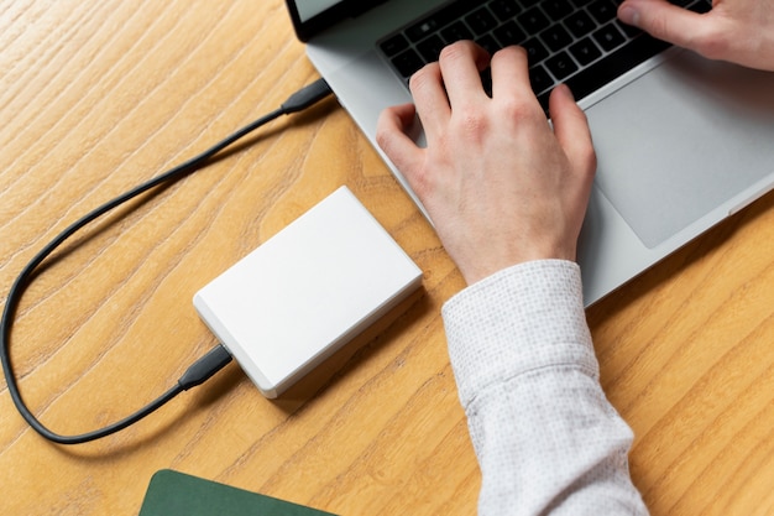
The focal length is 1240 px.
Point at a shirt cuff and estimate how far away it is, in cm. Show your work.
Location: (518, 326)
Opposite edges: (449, 355), (582, 297)
Span in pixels = sqrt((582 - 449)^2 + (355 - 297)^2) = 145 px
Actual span ≈ 8.8 cm
Distance from the camera = focal length * actual span / span in pixels = 1240 * 8.8 / 145 = 75.3 cm
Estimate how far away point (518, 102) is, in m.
0.80
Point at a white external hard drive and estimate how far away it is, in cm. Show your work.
Location: (306, 291)
Opposite edges: (226, 345), (387, 234)
Span in pixels = sqrt((387 - 226)^2 + (345 - 234)^2) = 196 px
Actual span ≈ 12.5 cm
Distance from the camera = focal length * actual span / span in pixels = 1240 * 12.5 / 196 = 79.1 cm
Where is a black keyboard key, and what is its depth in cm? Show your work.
Location: (615, 64)
Opposite edges: (571, 89), (659, 40)
Span in pixels = sqrt((659 - 571)^2 + (89 - 40)^2) = 101 px
Actual span ≈ 6.9 cm
Distance from the camera = focal length * actual span / span in pixels = 1240 * 6.9 / 101 = 84.7 cm
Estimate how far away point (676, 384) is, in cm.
78.7
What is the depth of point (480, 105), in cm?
81.2
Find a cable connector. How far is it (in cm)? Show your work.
Location: (205, 368)
Opposite edges: (181, 386), (228, 350)
Span in pixels = sqrt((228 - 181)^2 + (386 - 350)^2) = 59 px
Actual span ≈ 3.7 cm
Distance from the camera = focal length * actual span / span in pixels = 1240 * 3.7 / 59 = 77.8 cm
